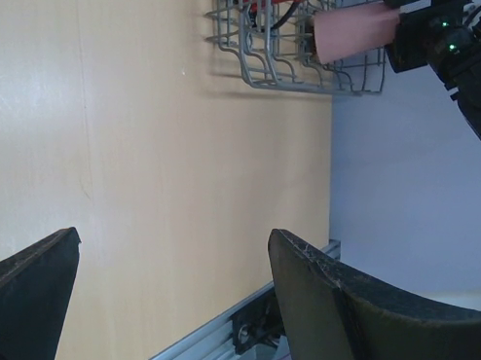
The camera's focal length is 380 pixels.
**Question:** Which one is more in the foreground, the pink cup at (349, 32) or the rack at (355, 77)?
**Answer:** pink cup

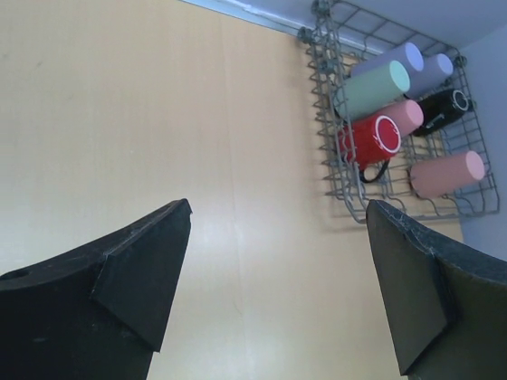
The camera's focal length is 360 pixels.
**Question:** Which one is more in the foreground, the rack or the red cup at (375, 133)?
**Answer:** red cup

